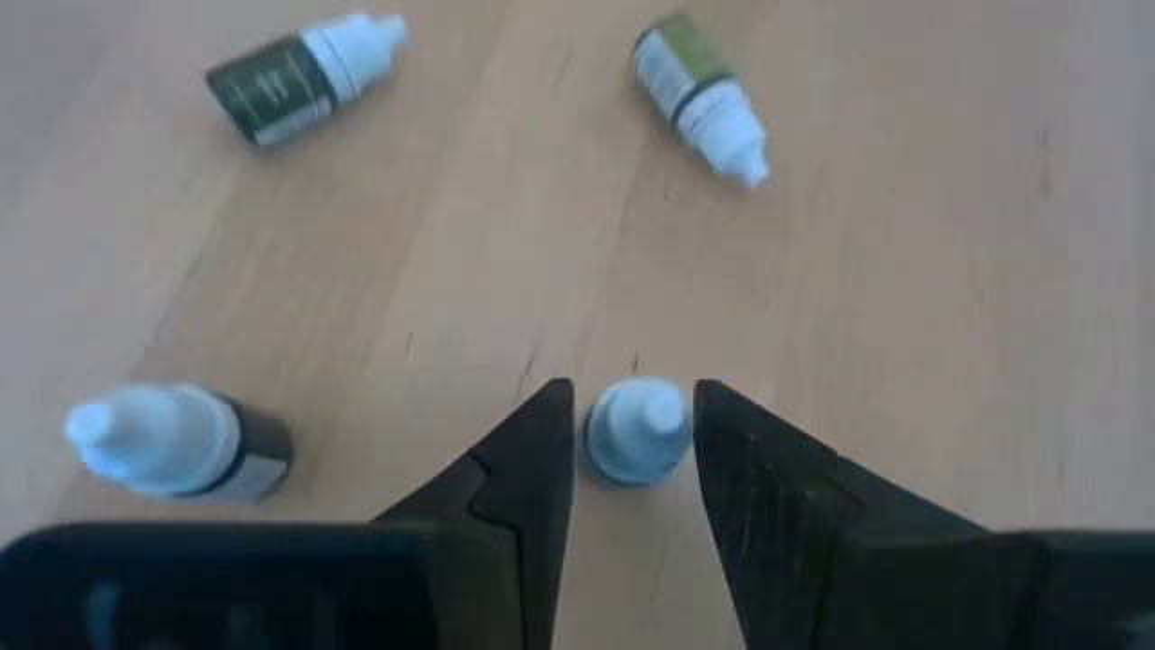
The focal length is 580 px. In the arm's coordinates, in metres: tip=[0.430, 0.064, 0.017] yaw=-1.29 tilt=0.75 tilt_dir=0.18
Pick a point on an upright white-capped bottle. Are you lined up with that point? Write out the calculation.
Upright white-capped bottle: pixel (636, 430)
Spot straight below the gripper: (628, 426)
Offset right in the picture ≈ 0.002 m
Offset up in the picture ≈ -0.001 m
Picture right, in the arm's axes = (cos(yaw), sin(yaw)) = (cos(-1.29), sin(-1.29)) = (0.277, -0.961)
Picture up, in the arm's axes = (-sin(yaw), cos(yaw)) = (0.961, 0.277)
Move = offset right × picture right + offset up × picture up = 0.002 × (0.277, -0.961) + (-0.001) × (0.961, 0.277) = (0.000, -0.002) m
New position = tip + move = (0.430, 0.064) + (0.000, -0.002) = (0.430, 0.062) m
Distance to move = √(0.000² + (-0.002)²) = 0.002 m
Lined up (within 0.02 m)? 0.002 < 0.02, so yes
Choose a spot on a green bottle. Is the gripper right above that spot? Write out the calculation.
Green bottle: pixel (701, 94)
Spot straight below the gripper: (628, 426)
Offset right in the picture ≈ 0.020 m
Offset up in the picture ≈ 0.082 m
Picture right, in the arm's axes = (cos(yaw), sin(yaw)) = (cos(-1.29), sin(-1.29)) = (0.277, -0.961)
Picture up, in the arm's axes = (-sin(yaw), cos(yaw)) = (0.961, 0.277)
Move = offset right × picture right + offset up × picture up = 0.020 × (0.277, -0.961) + 0.082 × (0.961, 0.277) = (0.084, 0.003) m
New position = tip + move = (0.430, 0.064) + (0.084, 0.003) = (0.514, 0.067) m
Distance to move = √(0.084² + 0.003²) = 0.084 m
Lined up (within 0.02 m)? 0.084 ≥ 0.02, so no
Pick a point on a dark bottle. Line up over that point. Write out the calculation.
Dark bottle: pixel (296, 76)
Spot straight below the gripper: (628, 426)
Offset right in the picture ≈ -0.076 m
Offset up in the picture ≈ 0.080 m
Picture right, in the arm's axes = (cos(yaw), sin(yaw)) = (cos(-1.29), sin(-1.29)) = (0.277, -0.961)
Picture up, in the arm's axes = (-sin(yaw), cos(yaw)) = (0.961, 0.277)
Move = offset right × picture right + offset up × picture up = -0.076 × (0.277, -0.961) + 0.080 × (0.961, 0.277) = (0.056, 0.095) m
New position = tip + move = (0.430, 0.064) + (0.056, 0.095) = (0.486, 0.159) m
Distance to move = √(0.056² + 0.095²) = 0.110 m
Lined up before moving (within 0.02 m)? 0.110 ≥ 0.02, so no
